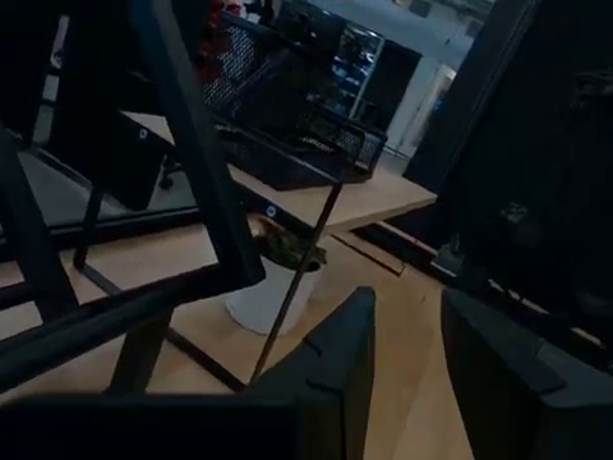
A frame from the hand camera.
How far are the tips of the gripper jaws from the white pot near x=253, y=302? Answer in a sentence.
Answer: From the fingertips, the distance to the white pot comes to 31.2 cm.
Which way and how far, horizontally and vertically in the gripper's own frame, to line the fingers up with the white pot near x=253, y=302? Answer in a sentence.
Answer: The sideways and vertical offset from the gripper's axis to the white pot near x=253, y=302 is 12.0 cm left and 14.0 cm down.
